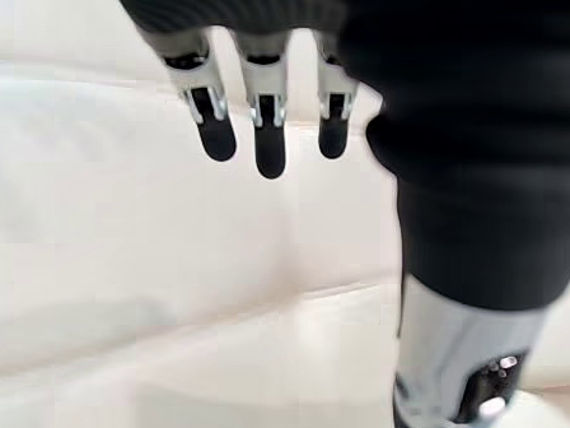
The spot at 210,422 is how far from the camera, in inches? Approximately 9.8 inches.
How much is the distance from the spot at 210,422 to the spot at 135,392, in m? Approximately 0.055 meters.
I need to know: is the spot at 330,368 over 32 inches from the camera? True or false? False.
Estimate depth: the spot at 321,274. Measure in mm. Approximately 361 millimeters.
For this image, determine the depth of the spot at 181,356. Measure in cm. Approximately 24.9 centimeters.
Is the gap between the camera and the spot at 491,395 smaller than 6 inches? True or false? True.
